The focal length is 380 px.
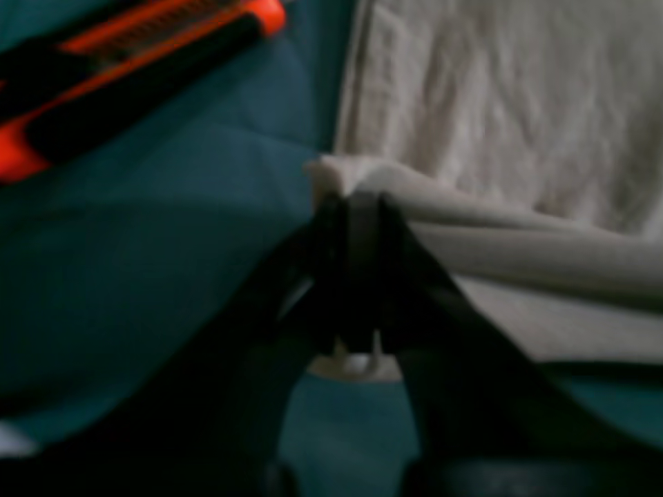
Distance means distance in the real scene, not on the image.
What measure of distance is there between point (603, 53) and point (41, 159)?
0.776ft

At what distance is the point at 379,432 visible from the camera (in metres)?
0.142

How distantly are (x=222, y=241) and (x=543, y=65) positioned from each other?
15.9 cm

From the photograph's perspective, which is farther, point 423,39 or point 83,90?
point 423,39

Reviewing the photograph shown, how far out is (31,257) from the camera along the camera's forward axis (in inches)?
5.40

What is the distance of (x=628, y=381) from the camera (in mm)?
150

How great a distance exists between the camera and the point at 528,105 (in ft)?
0.528

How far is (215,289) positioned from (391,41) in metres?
0.126

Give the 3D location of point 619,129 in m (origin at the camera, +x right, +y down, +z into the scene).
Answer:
(0.136, -0.056, 0.167)

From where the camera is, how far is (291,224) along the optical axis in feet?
0.483

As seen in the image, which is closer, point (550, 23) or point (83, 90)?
point (83, 90)

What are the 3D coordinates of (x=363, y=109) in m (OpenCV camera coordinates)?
(0.013, -0.057, 0.155)

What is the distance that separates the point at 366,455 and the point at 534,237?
109 mm

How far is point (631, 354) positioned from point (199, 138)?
0.653ft

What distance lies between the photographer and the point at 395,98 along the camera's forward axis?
15.7 cm

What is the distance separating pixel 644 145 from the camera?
0.166m

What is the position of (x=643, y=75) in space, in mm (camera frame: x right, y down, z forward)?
(150, -83, 169)

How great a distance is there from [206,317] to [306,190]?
0.061m

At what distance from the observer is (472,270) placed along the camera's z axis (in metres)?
0.147

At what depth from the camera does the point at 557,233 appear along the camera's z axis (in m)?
0.150
